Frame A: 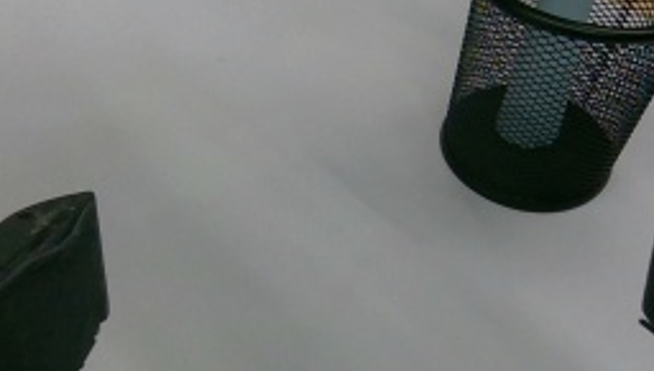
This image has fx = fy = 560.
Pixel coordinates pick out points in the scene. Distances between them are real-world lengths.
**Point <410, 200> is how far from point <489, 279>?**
0.051 m

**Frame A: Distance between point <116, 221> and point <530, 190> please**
0.187 m

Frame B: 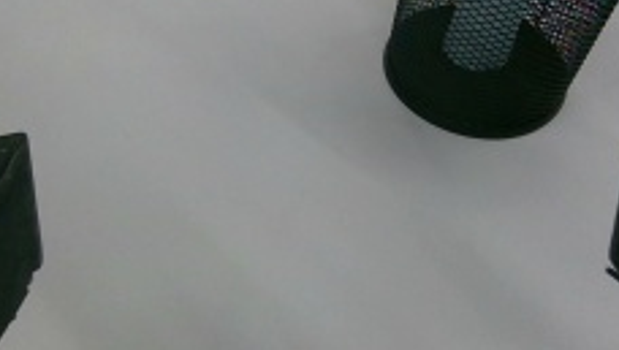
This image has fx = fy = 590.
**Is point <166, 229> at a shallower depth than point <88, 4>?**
Yes

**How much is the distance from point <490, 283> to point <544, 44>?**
0.089 m

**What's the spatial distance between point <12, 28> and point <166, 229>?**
0.145 m

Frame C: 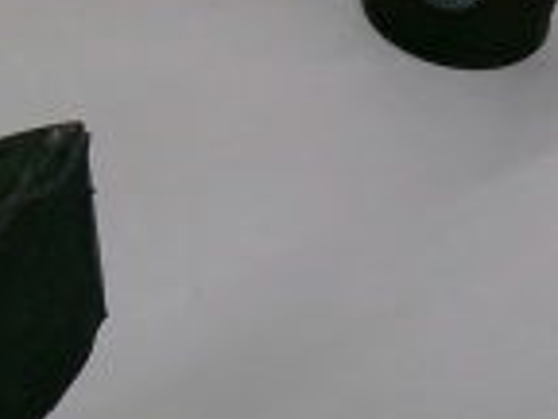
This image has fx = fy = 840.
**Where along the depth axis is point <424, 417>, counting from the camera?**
0.239 m

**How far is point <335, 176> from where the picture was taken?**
0.294 m

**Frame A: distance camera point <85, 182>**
0.267 m

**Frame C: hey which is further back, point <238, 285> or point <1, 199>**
Point <238, 285>

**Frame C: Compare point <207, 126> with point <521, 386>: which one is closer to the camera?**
Point <521, 386>

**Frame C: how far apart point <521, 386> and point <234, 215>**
0.106 m

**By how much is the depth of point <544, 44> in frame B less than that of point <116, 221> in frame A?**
0.034 m

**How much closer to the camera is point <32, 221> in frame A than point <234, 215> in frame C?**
0.209 m

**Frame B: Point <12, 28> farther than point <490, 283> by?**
0.062 m

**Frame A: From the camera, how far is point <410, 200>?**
0.259 m

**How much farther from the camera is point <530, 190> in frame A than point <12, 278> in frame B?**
0.171 m

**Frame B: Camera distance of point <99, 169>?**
0.236 m

